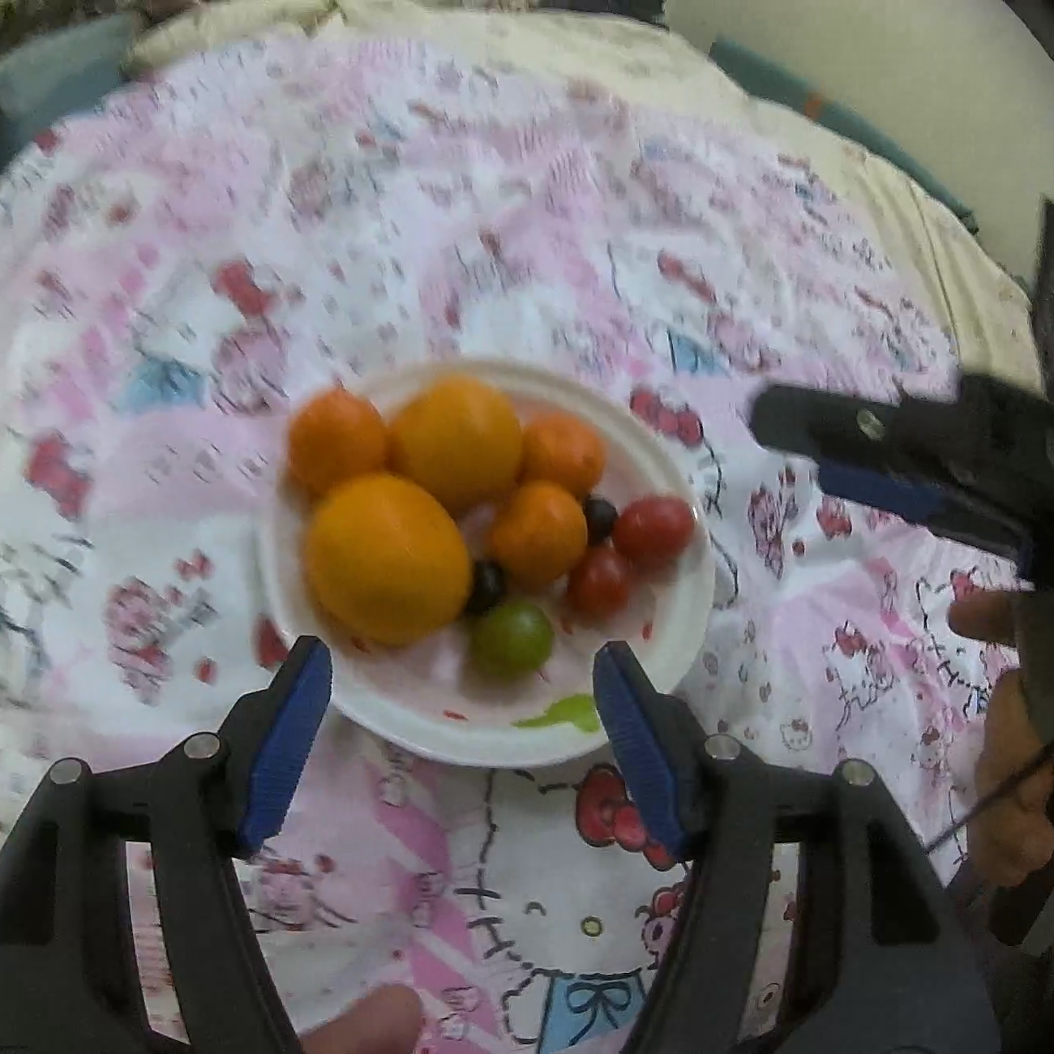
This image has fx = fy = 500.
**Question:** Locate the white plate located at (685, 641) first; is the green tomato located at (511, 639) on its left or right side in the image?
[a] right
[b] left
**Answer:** b

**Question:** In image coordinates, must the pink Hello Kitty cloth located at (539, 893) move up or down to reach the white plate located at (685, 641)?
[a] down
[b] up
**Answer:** b

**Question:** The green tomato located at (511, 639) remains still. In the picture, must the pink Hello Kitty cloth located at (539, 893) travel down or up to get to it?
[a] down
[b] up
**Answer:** b

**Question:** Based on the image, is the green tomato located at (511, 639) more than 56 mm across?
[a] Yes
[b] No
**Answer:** b

